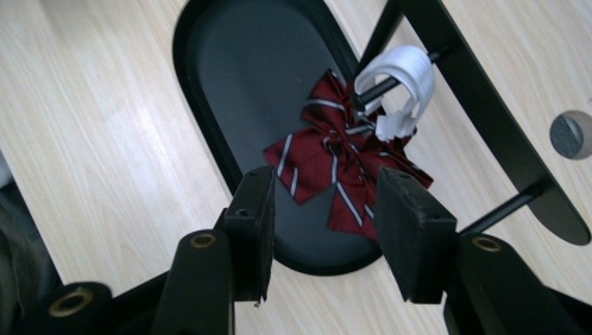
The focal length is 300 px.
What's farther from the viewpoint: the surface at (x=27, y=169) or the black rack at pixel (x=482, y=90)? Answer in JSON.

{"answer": "surface at (x=27, y=169)"}

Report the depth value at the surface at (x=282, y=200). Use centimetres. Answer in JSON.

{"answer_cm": 29.5}

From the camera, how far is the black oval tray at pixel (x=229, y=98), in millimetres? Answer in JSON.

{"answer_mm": 302}

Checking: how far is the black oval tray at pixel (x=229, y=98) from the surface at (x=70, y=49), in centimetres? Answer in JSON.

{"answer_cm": 17.6}

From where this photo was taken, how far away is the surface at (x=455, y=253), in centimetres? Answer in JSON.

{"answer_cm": 6.8}

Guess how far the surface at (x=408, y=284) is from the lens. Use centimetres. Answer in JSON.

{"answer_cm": 7.5}

